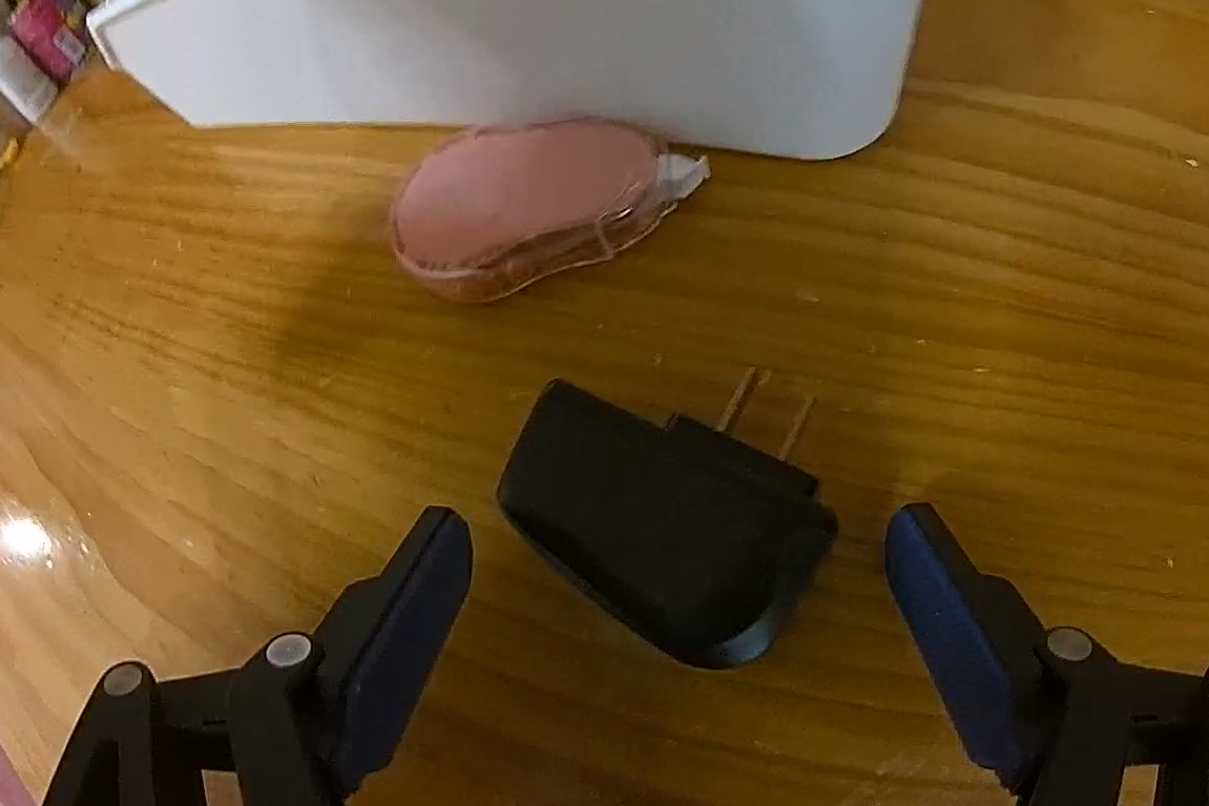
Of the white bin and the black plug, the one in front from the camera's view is the black plug.
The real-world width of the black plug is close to 37mm.
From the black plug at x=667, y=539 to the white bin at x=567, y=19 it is 106mm.
